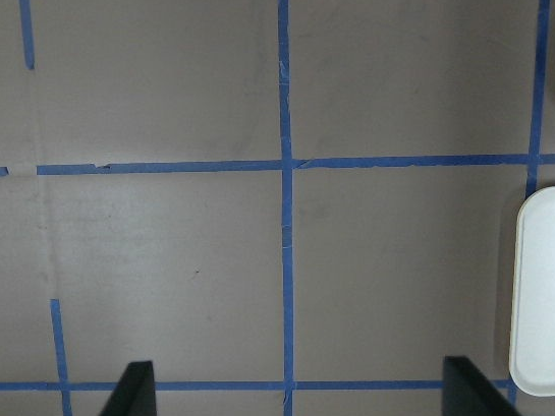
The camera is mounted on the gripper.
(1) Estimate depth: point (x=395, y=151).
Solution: about 18.3 in
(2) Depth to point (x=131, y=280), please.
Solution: about 19.4 in
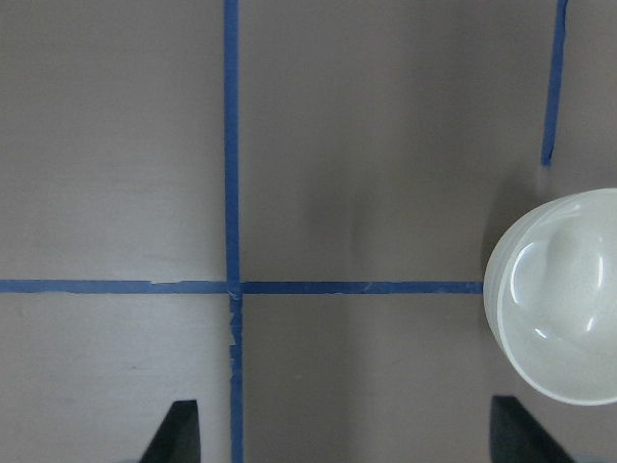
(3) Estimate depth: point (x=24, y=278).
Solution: about 13.8 in
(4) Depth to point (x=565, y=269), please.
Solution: about 15.3 in
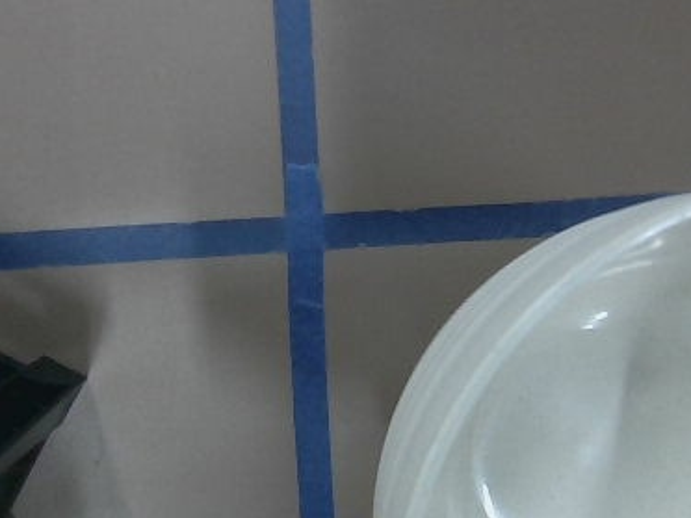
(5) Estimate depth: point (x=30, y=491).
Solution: about 9.4 in
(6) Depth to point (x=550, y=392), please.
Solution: about 8.8 in
